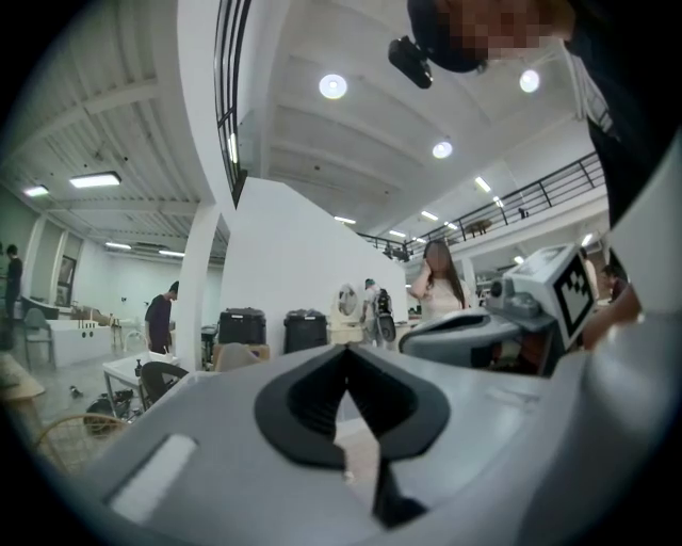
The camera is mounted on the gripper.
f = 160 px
Question: Give the range difference of the surface at column 269, row 176 relative to the surface at column 245, row 235. Use a full sentence.
Answer: The surface at column 269, row 176 sits deeper in the scene than the surface at column 245, row 235, by 3.12 m.

Question: Can you tell how far the surface at column 255, row 235 is from the camera? Use a full sentence.
Answer: From the viewpoint of this photo, the surface at column 255, row 235 is 2.64 m away.

Question: Determine the distance from the surface at column 459, row 258 to the surface at column 255, row 235. Use a full sentence.
Answer: From the surface at column 459, row 258 to the surface at column 255, row 235 it is 5.33 m.

Question: Tell me the distance from the viewpoint to the surface at column 264, row 181. Use a full sentence.
Answer: Measured from the camera, the surface at column 264, row 181 is 2.98 m away.

Question: closest to cam between the surface at column 372, row 275 and the surface at column 459, row 258? Use a full sentence.
Answer: Of the surface at column 459, row 258 and the surface at column 372, row 275, the one nearer the lens is the surface at column 372, row 275.

Question: What's the depth to the surface at column 225, row 339? Use a full sentence.
Answer: The surface at column 225, row 339 appears at a camera distance of 1.56 m.

Question: Tell me the distance between the surface at column 269, row 176 and the surface at column 245, row 235. Use a full sentence.
Answer: A string stretched from the surface at column 269, row 176 to the surface at column 245, row 235 would measure 4.63 m.

